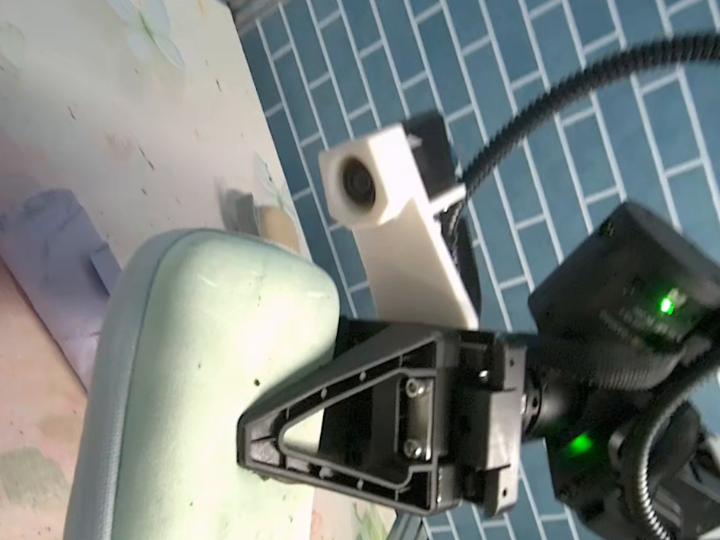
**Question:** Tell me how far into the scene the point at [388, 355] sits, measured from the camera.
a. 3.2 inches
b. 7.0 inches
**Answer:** b. 7.0 inches

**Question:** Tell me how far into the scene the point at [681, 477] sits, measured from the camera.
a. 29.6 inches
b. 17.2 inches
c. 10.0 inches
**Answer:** c. 10.0 inches

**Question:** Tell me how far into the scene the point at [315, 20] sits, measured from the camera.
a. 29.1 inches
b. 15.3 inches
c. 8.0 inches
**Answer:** a. 29.1 inches

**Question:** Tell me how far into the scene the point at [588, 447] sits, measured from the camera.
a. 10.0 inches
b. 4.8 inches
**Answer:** a. 10.0 inches

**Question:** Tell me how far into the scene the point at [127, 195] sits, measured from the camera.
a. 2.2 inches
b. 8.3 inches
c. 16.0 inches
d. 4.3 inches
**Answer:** c. 16.0 inches

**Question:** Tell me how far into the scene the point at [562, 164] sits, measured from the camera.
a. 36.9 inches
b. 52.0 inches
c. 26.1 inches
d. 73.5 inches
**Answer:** c. 26.1 inches

